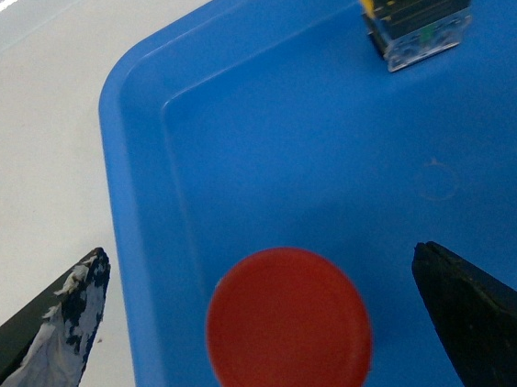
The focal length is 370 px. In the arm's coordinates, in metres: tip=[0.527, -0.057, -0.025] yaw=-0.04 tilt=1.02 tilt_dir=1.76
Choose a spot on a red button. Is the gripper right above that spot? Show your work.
Red button: at (290, 317)
Going straight down, the gripper lands at: (260, 259)
Offset right in the image ≈ 0.010 m
Offset up in the image ≈ -0.017 m
Image right, in the arm's axes = (cos(yaw), sin(yaw)) = (cos(-0.04), sin(-0.04)) = (0.999, -0.040)
Image up, in the arm's axes = (-sin(yaw), cos(yaw)) = (0.040, 0.999)
Move = offset right × image right + offset up × image up = 0.010 × (0.999, -0.040) + (-0.017) × (0.040, 0.999) = (0.009, -0.017) m
Goal = tip + move = (0.527, -0.057) + (0.009, -0.017) = (0.536, -0.074) m
Distance to move = √(0.009² + (-0.017)²) = 0.019 m
Lined up (within 0.02 m)? 0.019 < 0.02, so yes
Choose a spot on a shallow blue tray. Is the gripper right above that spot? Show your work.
Shallow blue tray: at (117, 176)
Going straight down, the gripper lands at: (260, 259)
Offset right in the image ≈ -0.075 m
Offset up in the image ≈ 0.052 m
Image right, in the arm's axes = (cos(yaw), sin(yaw)) = (cos(-0.04), sin(-0.04)) = (0.999, -0.040)
Image up, in the arm's axes = (-sin(yaw), cos(yaw)) = (0.040, 0.999)
Move = offset right × image right + offset up × image up = -0.075 × (0.999, -0.040) + 0.052 × (0.040, 0.999) = (-0.073, 0.055) m
Goal = tip + move = (0.527, -0.057) + (-0.073, 0.055) = (0.454, -0.002) m
Distance to move = √((-0.073)² + 0.055²) = 0.091 m
Lined up (within 0.02 m)? 0.091 ≥ 0.02, so no
